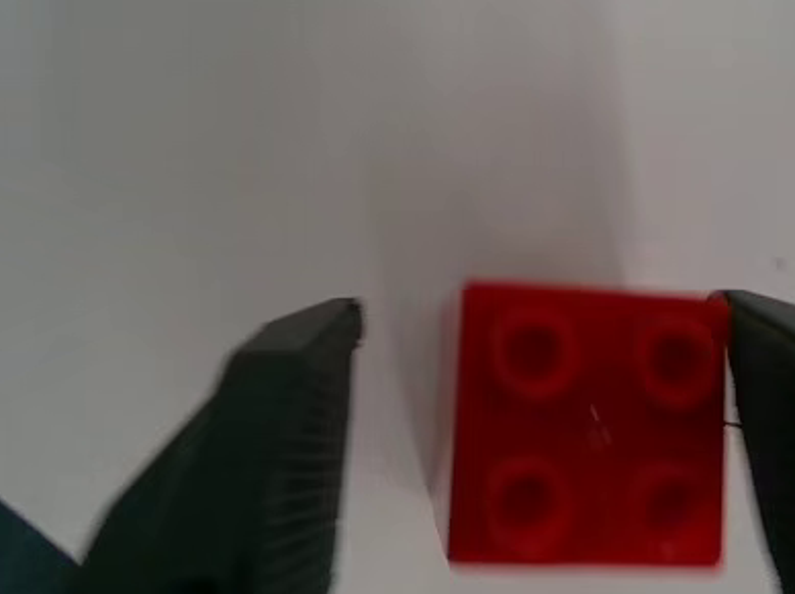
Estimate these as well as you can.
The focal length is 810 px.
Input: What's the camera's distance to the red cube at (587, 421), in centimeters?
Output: It's about 9.2 cm away.
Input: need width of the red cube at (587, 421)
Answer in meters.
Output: 0.031 m or so.
